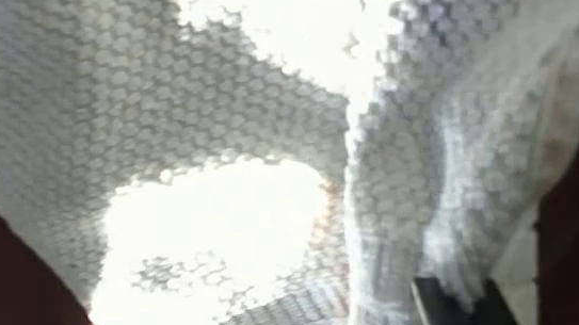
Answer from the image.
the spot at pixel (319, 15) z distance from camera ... 21.4 cm
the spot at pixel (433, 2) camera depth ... 14.7 cm
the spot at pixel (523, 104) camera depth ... 14.9 cm
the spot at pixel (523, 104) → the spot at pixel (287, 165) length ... 9.7 cm
